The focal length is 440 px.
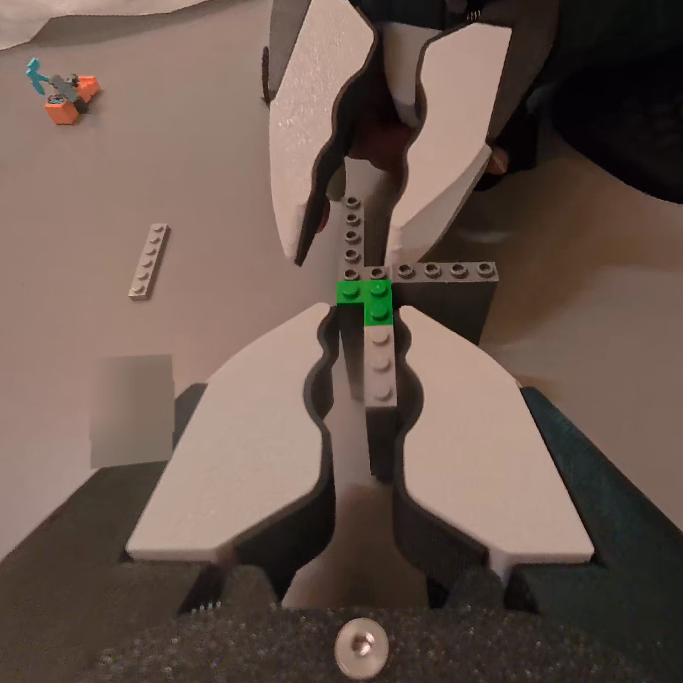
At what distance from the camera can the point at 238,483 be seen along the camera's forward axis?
0.07 meters

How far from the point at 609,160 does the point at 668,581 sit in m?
0.25

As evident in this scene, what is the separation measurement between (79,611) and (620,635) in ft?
0.22

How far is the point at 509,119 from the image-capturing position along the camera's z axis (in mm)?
140

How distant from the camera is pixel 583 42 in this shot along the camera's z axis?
0.759 feet

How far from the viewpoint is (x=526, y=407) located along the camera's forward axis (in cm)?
8.7

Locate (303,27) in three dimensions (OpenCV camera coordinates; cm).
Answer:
(-1.3, -10.9, 15.6)

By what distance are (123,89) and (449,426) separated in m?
0.36

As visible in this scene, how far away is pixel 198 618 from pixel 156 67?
0.39 m

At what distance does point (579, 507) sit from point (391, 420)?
0.177ft

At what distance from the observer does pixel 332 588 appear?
14.5 centimetres

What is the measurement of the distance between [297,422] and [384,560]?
0.292ft

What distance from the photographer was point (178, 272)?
22.7 centimetres

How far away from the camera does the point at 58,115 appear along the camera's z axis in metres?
0.30

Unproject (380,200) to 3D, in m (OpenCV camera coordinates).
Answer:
(0.022, -0.077, 0.243)

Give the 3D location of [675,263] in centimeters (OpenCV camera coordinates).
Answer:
(16.1, -3.7, 20.2)

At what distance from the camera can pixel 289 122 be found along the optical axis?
15.2 centimetres

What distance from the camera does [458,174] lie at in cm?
14.0
